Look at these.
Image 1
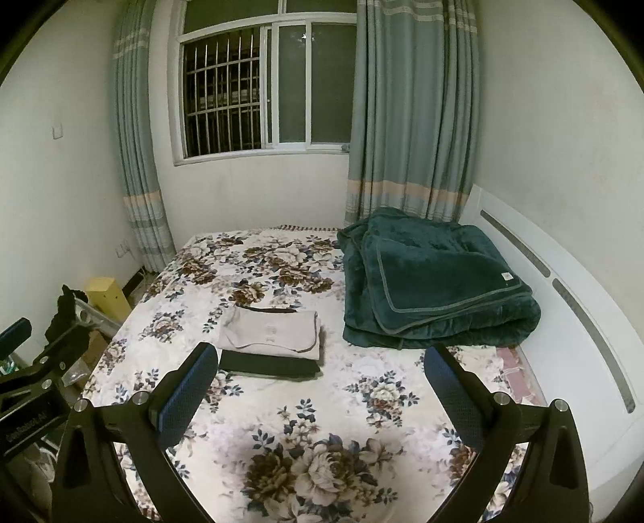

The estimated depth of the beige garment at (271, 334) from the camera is 0.82 m.
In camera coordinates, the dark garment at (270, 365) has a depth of 0.75 m.
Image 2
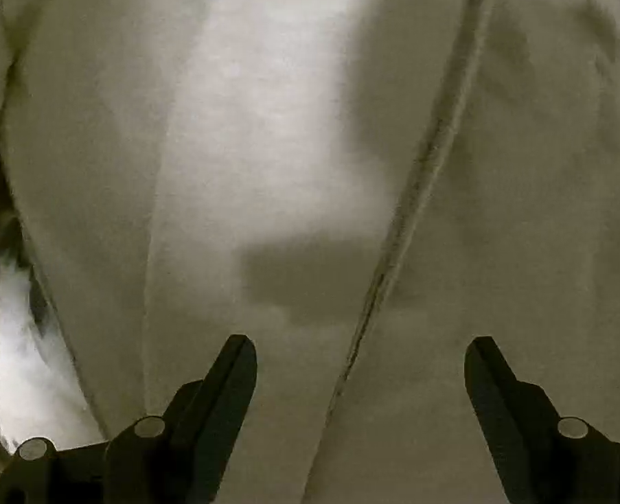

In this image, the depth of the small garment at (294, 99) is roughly 0.11 m.
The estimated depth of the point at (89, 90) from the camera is 0.12 m.
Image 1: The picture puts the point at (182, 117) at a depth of 1.52 m.
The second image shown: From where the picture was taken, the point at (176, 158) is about 0.12 m away.
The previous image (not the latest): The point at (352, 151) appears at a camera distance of 1.48 m.
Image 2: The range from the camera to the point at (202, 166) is 0.12 m.
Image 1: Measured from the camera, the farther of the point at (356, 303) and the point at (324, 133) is the point at (324, 133).
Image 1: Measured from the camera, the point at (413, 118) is 1.30 m away.
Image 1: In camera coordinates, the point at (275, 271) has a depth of 1.29 m.
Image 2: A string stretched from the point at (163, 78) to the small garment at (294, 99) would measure 0.04 m.
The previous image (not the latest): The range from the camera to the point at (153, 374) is 0.73 m.
